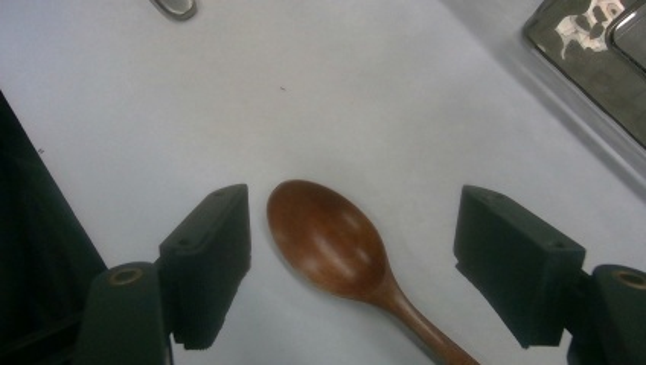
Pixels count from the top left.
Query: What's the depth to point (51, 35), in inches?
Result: 7.8 inches
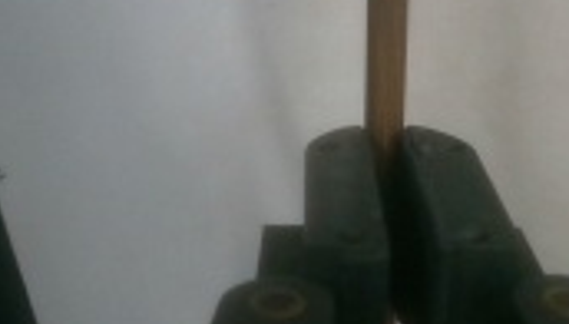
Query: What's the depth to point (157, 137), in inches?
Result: 6.2 inches
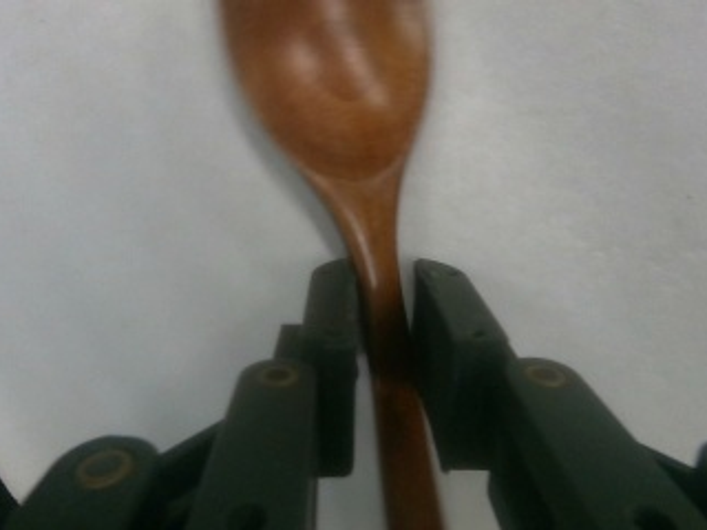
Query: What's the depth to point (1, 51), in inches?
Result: 4.1 inches
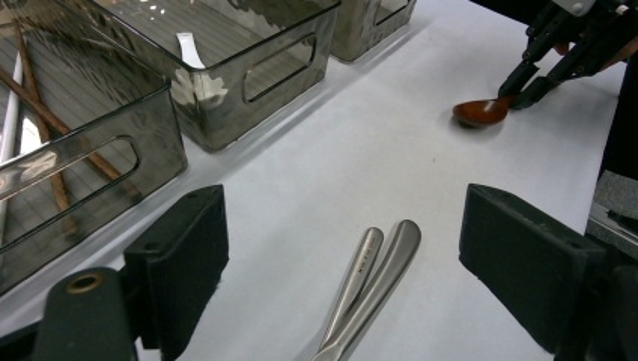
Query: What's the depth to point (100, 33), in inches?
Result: 8.2 inches
